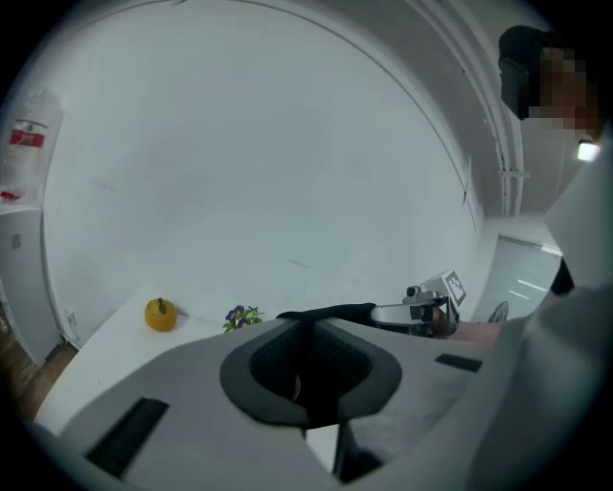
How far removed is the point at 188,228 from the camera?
1.133ft

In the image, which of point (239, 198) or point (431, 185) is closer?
point (239, 198)

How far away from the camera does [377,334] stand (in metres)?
0.068

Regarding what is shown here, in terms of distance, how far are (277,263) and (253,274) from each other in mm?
84

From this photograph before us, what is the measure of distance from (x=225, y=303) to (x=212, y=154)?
45.7 centimetres

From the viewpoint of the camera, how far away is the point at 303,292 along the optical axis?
0.508 meters

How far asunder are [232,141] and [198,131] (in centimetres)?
11.0

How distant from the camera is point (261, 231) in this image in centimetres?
42.0

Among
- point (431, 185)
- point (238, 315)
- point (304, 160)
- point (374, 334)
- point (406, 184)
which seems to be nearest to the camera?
point (374, 334)

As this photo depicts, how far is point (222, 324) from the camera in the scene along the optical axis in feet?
1.409

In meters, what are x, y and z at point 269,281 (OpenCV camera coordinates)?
(-0.117, 0.118, 0.458)

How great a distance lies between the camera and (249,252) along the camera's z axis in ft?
1.377

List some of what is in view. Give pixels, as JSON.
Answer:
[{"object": "red label", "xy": [28, 134]}, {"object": "orange fruit", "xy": [160, 314]}]

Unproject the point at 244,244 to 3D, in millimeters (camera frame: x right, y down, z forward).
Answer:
(-180, -4, 410)

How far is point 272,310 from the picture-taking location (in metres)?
0.481

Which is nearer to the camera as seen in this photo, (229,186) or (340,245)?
(229,186)

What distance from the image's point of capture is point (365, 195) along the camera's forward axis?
51.7 centimetres

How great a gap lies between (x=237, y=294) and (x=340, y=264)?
0.382m
